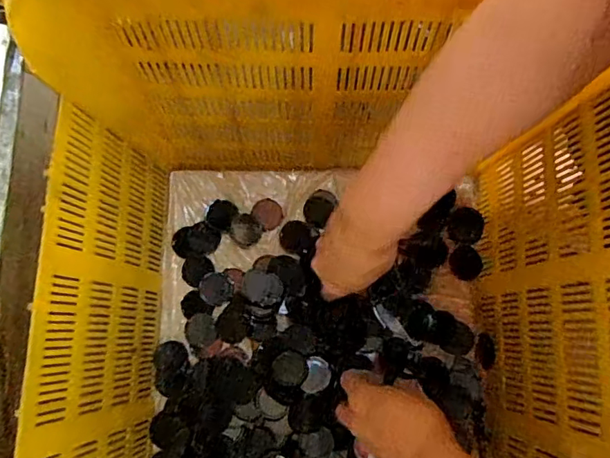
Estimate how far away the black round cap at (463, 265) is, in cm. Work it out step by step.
Edges: (465, 245), (465, 281)
True size ≈ 3.8 cm
Size in pixels = 281 − 245 = 36 px
Focal length ≈ 510 px
Depth = focal length × true size / size in pixels = 510 × 3.8 / 36 = 53.8 cm
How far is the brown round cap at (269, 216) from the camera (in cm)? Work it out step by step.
Edges: (258, 200), (278, 226)
True size ≈ 3.6 cm
Size in pixels = √((278 − 258)² + (226 − 200)²) = 33 px
Depth = focal length × true size / size in pixels = 510 × 3.6 / 33 = 55.6 cm
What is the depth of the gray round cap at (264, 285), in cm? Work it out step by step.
Edges: (240, 288), (283, 288)
True size ≈ 4.6 cm
Size in pixels = 283 − 240 = 43 px
Depth = focal length × true size / size in pixels = 510 × 4.6 / 43 = 54.6 cm
